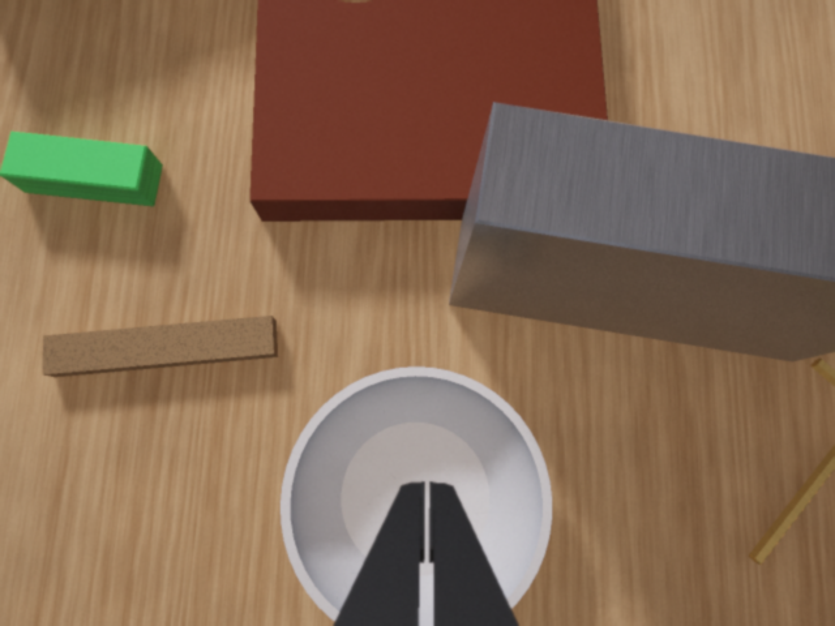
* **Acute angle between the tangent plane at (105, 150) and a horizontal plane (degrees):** 0
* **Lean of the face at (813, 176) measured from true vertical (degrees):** 90
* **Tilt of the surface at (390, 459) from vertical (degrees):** 90
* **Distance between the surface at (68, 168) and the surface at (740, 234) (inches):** 9.9
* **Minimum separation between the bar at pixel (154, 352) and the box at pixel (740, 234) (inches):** 2.9
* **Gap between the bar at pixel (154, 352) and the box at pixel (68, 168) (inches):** 2.2
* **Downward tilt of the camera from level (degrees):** 78
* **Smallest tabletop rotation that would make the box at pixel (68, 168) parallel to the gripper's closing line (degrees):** 5
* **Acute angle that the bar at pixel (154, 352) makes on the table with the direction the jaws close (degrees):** 6
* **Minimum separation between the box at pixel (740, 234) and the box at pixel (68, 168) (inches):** 5.3
